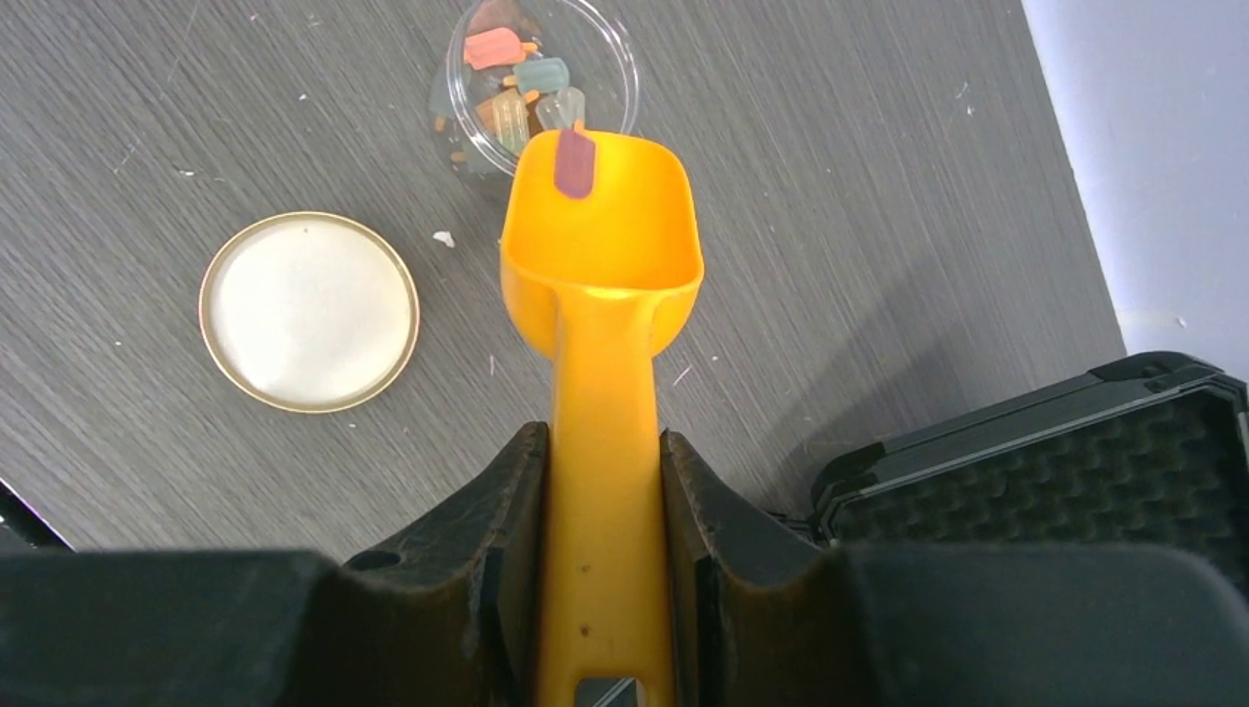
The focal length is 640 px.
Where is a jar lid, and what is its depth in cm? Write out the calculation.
Pixel: (310, 305)
Opposite edges: (309, 212), (309, 411)
Size in pixels = 411 - 212 = 199 px
Real size ≈ 8.6 cm
Depth = focal length · real size / size in pixels = 640 · 8.6 / 199 = 27.7 cm
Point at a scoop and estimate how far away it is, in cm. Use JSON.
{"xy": [566, 243], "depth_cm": 19.4}
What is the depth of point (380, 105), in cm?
28.8
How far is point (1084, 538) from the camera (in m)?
0.347
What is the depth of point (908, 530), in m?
0.355
